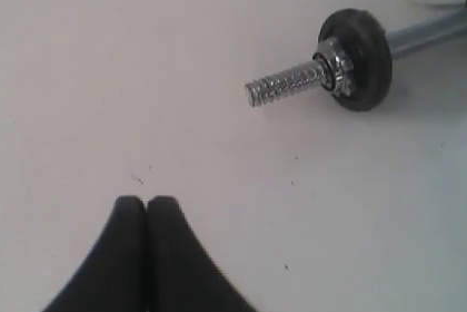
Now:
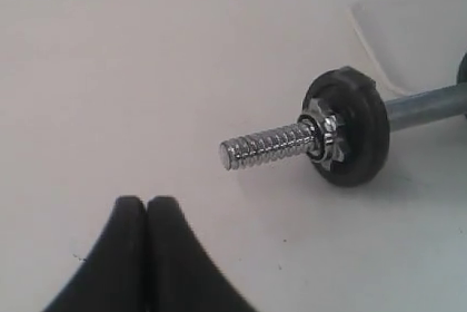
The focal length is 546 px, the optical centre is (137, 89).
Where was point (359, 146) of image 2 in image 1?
[365, 86]
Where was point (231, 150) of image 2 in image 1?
[254, 92]
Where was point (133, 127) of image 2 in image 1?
[169, 46]
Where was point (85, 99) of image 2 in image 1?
[123, 15]
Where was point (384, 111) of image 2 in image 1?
[389, 60]
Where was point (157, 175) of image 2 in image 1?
[192, 98]
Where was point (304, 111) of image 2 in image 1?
[318, 48]
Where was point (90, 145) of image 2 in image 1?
[133, 68]
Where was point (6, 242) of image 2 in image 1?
[77, 165]
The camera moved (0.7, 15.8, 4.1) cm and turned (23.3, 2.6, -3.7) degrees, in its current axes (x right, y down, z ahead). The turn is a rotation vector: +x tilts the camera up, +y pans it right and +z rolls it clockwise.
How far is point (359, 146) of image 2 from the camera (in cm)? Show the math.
In image 1: (365, 86)
Lens distortion: small
Corrected for the turn = (365, 86) rotated by (-23.3, -2.6, 3.7) degrees = (347, 334)
Shift in y = 334 − 146 = 188 px
Pixels from centre = 334 − 89 = 245 px
Depth = (focal length × move down − pixels from centre × move ahead) / shift = (546 × 15.8 − 245 × 4.1) / 188 = (8626.8 − 1004.5) / 188 = 7622.3 / 188 = 40.5 cm
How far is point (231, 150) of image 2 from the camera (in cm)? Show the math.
In image 1: (254, 92)
Lens distortion: small
Corrected for the turn = (254, 92) rotated by (-23.3, -2.6, 3.7) degrees = (230, 334)
Shift in y = 334 − 150 = 184 px
Pixels from centre = 334 − 89 = 245 px
Depth = (focal length × move down − pixels from centre × move ahead) / shift = (546 × 15.8 − 245 × 4.1) / 184 = (8626.8 − 1004.5) / 184 = 7622.3 / 184 = 41.4 cm
